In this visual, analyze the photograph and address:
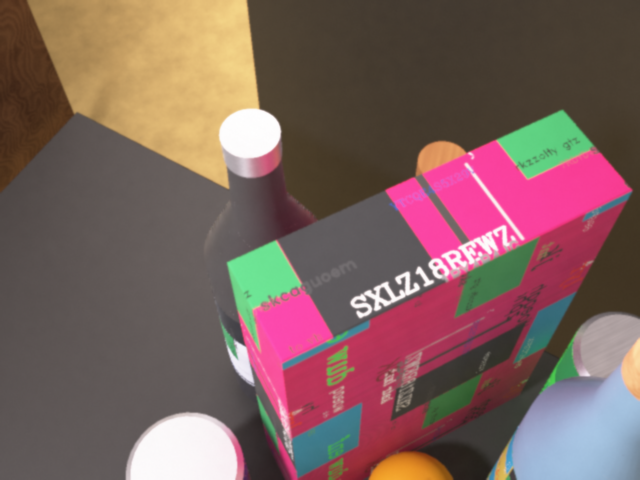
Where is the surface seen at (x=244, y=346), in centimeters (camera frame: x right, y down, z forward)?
(-5.0, 7.1, 56.1)

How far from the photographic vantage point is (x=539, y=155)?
0.421 metres

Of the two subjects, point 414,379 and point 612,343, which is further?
point 612,343

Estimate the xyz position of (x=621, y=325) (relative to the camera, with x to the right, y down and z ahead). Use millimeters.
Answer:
(199, 56, 556)

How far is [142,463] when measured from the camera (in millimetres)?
525

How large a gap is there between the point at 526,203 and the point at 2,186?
0.560 m

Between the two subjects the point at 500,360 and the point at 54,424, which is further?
the point at 54,424

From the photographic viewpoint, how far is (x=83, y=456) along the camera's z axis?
639 mm

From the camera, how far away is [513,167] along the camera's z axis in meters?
0.417

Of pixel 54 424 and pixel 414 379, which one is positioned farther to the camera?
pixel 54 424

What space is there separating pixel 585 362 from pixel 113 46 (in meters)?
1.519

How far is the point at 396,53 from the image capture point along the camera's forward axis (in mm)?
958

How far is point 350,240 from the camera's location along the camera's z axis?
0.397 m

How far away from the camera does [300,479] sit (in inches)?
21.21

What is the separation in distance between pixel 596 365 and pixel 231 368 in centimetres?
28.3

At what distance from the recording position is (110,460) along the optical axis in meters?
0.638

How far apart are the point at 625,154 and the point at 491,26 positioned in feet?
0.651

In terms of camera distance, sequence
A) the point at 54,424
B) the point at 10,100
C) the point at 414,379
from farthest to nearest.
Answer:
1. the point at 10,100
2. the point at 54,424
3. the point at 414,379

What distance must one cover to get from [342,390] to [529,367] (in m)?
0.215

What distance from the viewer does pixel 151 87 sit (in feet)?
5.823

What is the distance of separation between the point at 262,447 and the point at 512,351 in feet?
0.699

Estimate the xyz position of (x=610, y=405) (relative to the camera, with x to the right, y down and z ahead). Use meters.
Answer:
(0.133, 0.076, 0.385)

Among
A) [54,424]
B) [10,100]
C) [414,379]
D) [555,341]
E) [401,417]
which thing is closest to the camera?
[414,379]
